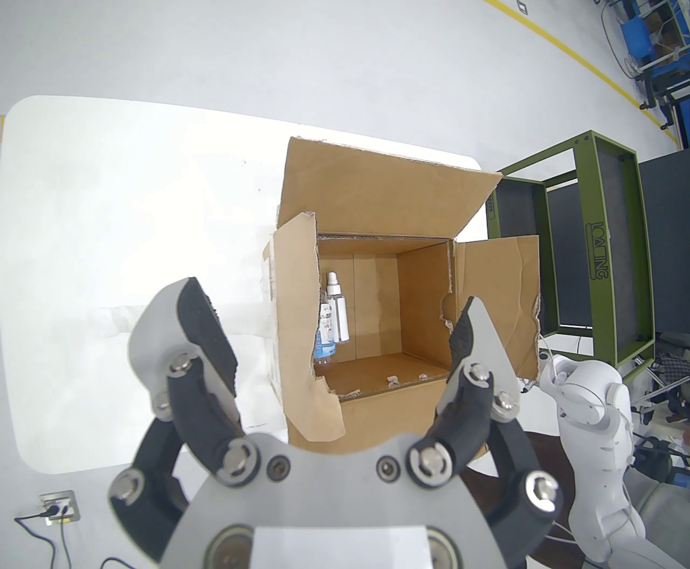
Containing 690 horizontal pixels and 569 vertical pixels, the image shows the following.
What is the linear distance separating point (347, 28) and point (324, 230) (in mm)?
1517

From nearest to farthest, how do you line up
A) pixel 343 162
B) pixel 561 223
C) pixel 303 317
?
1. pixel 303 317
2. pixel 343 162
3. pixel 561 223

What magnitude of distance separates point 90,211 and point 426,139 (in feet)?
5.003

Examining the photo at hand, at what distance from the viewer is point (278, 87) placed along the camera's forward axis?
1.089 metres

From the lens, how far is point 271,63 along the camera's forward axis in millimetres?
1078

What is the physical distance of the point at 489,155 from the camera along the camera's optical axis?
1.582 meters

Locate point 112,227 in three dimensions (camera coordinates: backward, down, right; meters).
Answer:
(-0.389, -0.093, -0.353)

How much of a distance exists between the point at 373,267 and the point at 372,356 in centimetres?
19.1

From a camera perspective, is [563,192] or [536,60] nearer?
[563,192]

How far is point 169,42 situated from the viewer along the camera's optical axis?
0.925 meters

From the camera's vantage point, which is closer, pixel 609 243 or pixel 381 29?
pixel 609 243

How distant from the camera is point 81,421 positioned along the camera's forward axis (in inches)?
14.28

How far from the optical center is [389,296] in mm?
570

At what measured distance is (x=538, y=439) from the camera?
0.845m

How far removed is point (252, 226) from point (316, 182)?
231 millimetres

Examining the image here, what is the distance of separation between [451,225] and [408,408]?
29.2 centimetres

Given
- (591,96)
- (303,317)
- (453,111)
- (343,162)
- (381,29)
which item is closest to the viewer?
(303,317)

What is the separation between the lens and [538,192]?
3.467 ft

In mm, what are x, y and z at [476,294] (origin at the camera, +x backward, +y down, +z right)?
(-429, 13, 237)

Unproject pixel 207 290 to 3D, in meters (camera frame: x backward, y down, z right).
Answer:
(-0.441, 0.006, -0.221)

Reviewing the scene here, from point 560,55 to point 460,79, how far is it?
158.8cm

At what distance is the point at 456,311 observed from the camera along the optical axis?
442 millimetres

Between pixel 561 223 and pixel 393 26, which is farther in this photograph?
pixel 393 26
